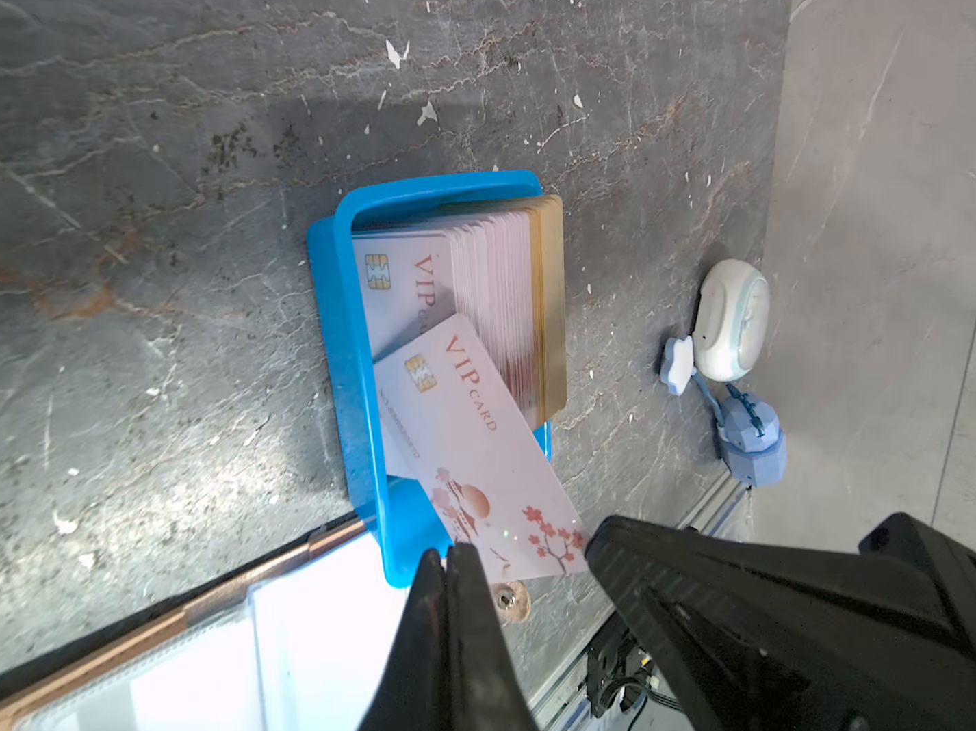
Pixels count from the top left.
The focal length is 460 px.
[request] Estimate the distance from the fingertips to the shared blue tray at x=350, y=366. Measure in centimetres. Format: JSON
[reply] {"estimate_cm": 6.9}
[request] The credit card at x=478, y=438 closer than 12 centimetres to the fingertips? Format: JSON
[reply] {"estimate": true}
